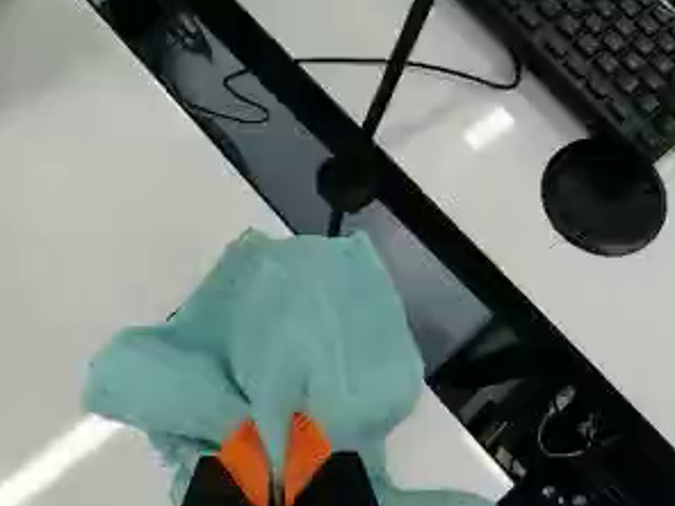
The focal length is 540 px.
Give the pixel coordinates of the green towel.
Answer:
[290,322]

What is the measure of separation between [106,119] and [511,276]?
1.013 ft

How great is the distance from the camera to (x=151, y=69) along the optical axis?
1.400 ft

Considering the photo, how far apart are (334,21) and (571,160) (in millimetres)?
202

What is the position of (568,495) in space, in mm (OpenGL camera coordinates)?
(400, -421, -937)

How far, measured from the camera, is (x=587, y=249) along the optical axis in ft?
1.334

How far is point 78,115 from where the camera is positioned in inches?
15.66

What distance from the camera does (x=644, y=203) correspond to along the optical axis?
422 mm

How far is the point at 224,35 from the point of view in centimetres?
44.6

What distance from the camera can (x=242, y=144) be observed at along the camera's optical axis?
0.423 meters

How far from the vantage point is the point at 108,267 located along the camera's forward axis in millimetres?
362

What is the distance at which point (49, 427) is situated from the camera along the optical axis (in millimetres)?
320

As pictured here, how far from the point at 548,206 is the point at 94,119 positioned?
330 millimetres

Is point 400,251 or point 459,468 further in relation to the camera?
point 400,251

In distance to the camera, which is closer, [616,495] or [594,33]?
[594,33]

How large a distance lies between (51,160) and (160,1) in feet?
0.531

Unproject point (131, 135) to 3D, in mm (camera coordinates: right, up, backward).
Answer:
(-149, 84, -398)

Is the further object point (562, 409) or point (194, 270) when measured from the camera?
point (562, 409)
